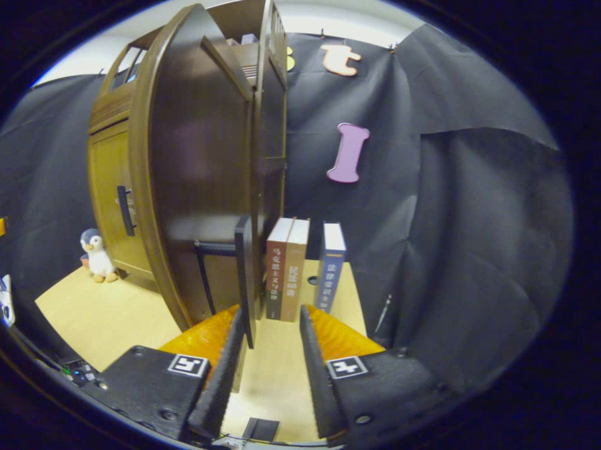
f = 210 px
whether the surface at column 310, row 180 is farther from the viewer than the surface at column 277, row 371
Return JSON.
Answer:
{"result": true}
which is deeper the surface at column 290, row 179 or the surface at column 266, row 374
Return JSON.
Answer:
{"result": "surface at column 290, row 179"}
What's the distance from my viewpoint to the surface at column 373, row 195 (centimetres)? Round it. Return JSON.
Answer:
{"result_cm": 92}
